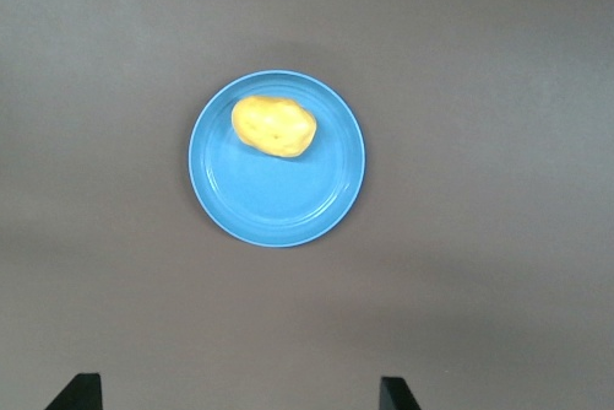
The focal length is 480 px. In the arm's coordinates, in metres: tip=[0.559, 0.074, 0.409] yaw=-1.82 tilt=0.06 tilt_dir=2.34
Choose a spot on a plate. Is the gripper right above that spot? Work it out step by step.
Plate: at (269, 200)
Spot straight below the gripper: (274, 209)
Error right in the picture ≈ -0.006 m
Error up in the picture ≈ 0.010 m
Picture right, in the arm's axes = (cos(yaw), sin(yaw)) = (cos(-1.82), sin(-1.82)) = (-0.247, -0.969)
Picture up, in the arm's axes = (-sin(yaw), cos(yaw)) = (0.969, -0.247)
Move = error right × picture right + error up × picture up = -0.006 × (-0.247, -0.969) + 0.010 × (0.969, -0.247) = (0.011, 0.003) m
Goal = tip + move = (0.559, 0.074) + (0.011, 0.003) = (0.570, 0.077) m
Length of the move = √(0.011² + 0.003²) = 0.011 m
Lined up (within 0.02 m)? 0.011 < 0.02, so yes
